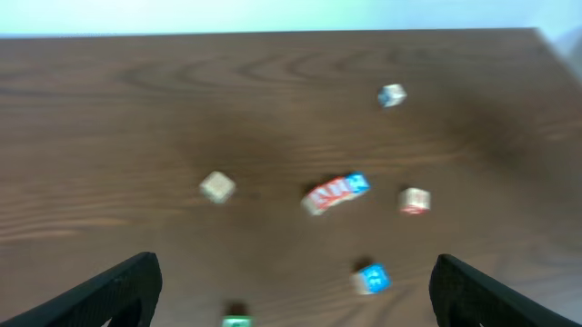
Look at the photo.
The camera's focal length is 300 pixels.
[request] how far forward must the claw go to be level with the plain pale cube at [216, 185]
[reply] Around 282 millimetres.
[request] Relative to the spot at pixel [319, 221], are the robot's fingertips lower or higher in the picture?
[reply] Lower.
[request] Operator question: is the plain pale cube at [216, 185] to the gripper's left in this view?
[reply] Yep.
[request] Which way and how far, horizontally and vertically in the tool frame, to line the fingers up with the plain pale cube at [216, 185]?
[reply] Left 106 millimetres, down 135 millimetres.
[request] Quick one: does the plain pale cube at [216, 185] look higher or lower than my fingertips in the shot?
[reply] Higher.
